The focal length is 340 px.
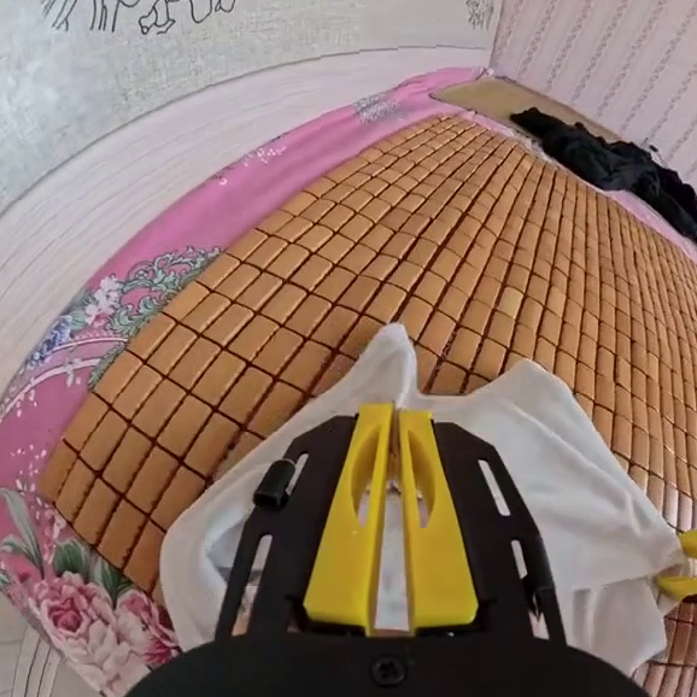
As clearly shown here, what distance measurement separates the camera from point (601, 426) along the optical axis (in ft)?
0.844

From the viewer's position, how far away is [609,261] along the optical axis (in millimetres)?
430

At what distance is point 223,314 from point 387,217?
0.722ft

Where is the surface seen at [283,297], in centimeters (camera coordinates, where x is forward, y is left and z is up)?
(30.4, 5.8, 4.6)

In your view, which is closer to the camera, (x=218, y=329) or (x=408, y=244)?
(x=218, y=329)

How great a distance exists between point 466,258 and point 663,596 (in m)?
0.393

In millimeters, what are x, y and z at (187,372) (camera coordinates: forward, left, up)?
(254, 127, -15)

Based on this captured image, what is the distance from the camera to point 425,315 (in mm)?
305

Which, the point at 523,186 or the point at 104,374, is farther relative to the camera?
the point at 523,186

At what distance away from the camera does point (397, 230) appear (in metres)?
0.379

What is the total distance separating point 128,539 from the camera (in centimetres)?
18.2

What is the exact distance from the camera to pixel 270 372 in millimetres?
260

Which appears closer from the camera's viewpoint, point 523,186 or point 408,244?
point 408,244

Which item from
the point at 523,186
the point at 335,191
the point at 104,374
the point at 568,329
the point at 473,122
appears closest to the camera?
the point at 104,374

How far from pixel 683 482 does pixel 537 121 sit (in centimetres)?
92.5

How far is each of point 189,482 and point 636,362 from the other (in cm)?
47.0

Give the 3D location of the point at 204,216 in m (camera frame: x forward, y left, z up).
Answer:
(0.367, 0.167, 0.154)

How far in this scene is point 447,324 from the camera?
0.994ft

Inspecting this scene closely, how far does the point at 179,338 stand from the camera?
27.0 centimetres

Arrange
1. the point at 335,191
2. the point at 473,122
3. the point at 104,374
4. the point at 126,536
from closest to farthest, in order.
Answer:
the point at 126,536 → the point at 104,374 → the point at 335,191 → the point at 473,122

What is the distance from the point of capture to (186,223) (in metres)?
0.358

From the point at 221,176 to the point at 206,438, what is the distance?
0.340 meters

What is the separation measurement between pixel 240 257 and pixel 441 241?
217 millimetres
